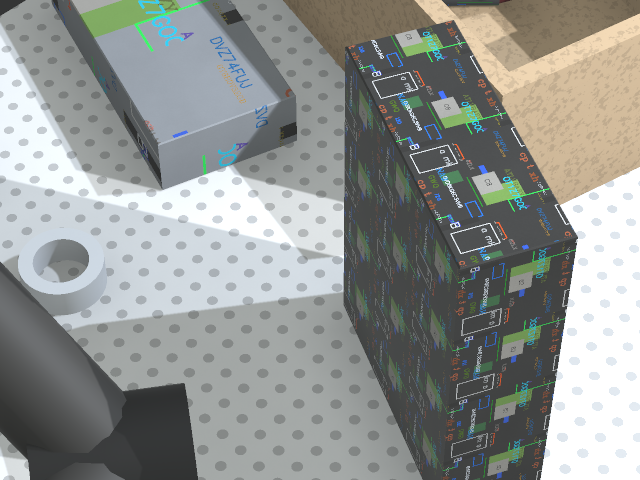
Which is nearer in depth, pixel (x=574, y=447) or the box at (x=451, y=257)?
1. the box at (x=451, y=257) 2. pixel (x=574, y=447)
Answer: 1.
Tell me the distance between pixel (x=336, y=83) and the box at (x=451, y=257).
1. 78 cm 2. 37 cm 3. 163 cm
Answer: 2.
From where this photo was taken, how far away is pixel (x=507, y=101)?
1. 62 cm 2. 38 cm 3. 101 cm 4. 166 cm
Answer: 3.
What's the depth of pixel (x=480, y=195) in this frame?
1. 46 cm 2. 14 cm 3. 25 cm 4. 85 cm
Answer: 4.
